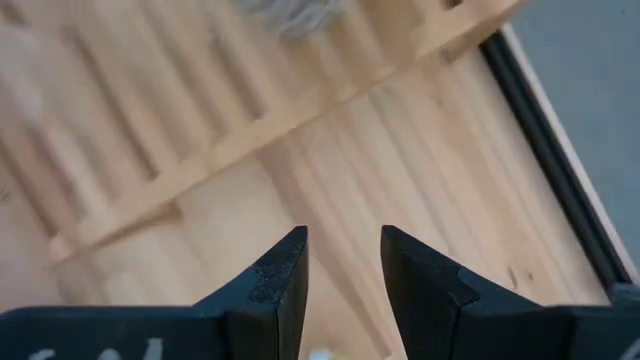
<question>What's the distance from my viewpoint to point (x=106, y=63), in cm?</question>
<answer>21.5 cm</answer>
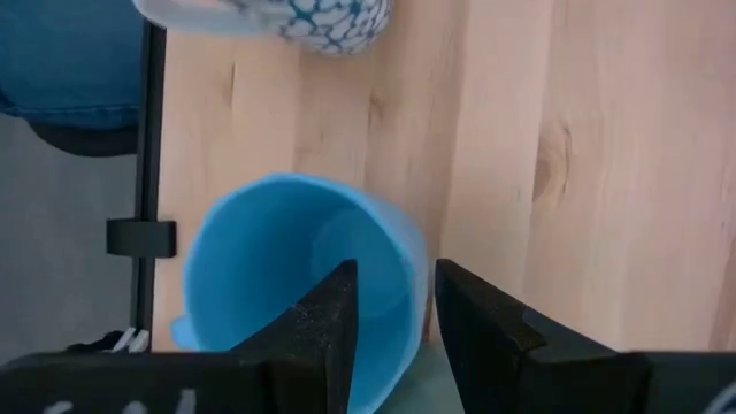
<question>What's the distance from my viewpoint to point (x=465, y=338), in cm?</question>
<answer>8.2 cm</answer>
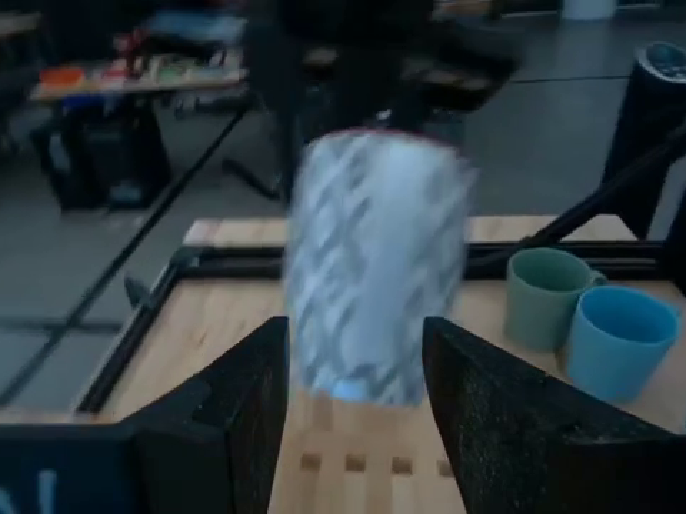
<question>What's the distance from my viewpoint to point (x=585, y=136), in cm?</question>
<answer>327.1 cm</answer>
